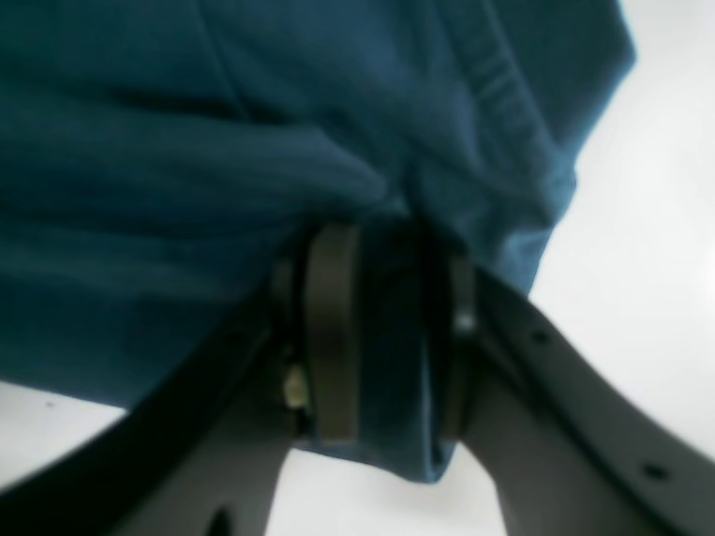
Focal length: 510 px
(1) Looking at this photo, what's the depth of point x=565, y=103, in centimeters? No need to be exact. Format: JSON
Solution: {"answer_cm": 10}
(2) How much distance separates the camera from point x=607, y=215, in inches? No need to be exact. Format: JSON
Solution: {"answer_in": 5}
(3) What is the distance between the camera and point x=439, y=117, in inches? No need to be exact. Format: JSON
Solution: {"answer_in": 4}
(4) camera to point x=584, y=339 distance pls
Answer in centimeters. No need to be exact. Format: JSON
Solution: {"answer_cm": 13}
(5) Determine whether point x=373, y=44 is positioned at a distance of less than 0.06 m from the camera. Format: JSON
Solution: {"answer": false}
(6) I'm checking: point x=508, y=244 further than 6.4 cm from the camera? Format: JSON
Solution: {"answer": true}
